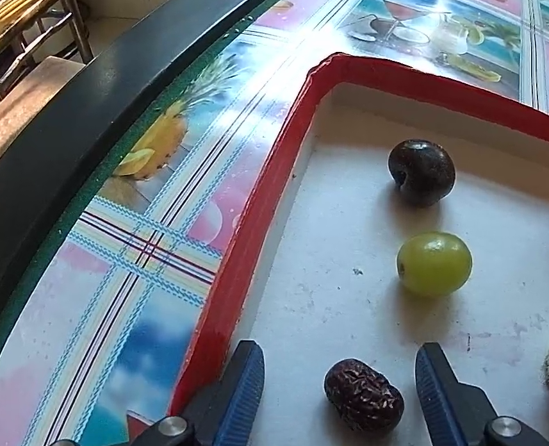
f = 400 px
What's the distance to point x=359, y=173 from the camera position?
About 16.1 cm
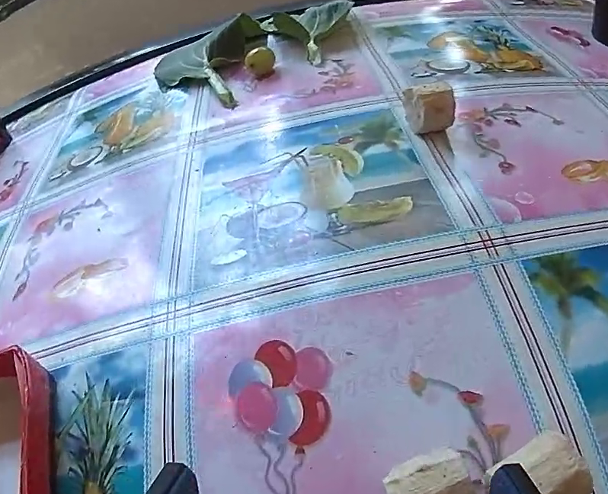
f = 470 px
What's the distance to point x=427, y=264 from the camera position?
About 19.6 cm
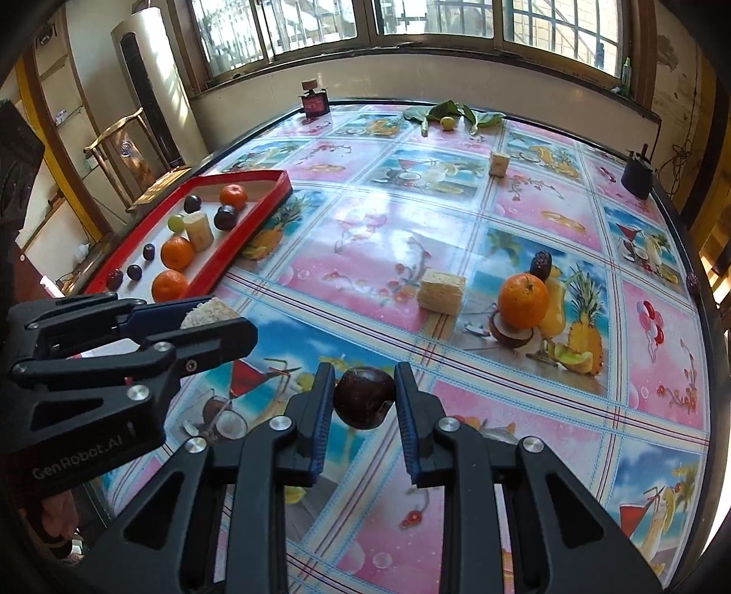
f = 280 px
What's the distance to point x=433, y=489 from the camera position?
About 12.0 cm
